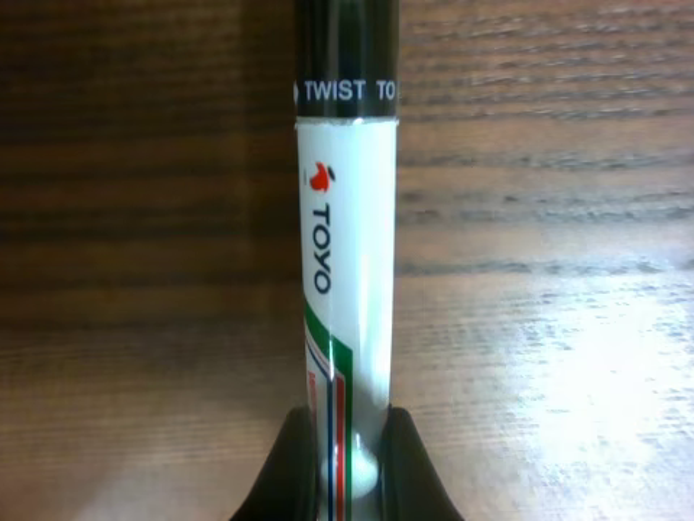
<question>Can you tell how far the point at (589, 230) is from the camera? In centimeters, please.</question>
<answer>8.7 centimeters</answer>
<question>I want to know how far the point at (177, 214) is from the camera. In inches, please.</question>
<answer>3.4 inches</answer>
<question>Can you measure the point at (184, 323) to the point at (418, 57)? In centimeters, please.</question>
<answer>6.7 centimeters</answer>
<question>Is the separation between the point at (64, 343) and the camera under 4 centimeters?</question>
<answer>no</answer>
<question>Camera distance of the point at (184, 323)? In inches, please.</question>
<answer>3.7 inches</answer>
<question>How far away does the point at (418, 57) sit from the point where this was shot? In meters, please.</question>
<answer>0.077 meters</answer>
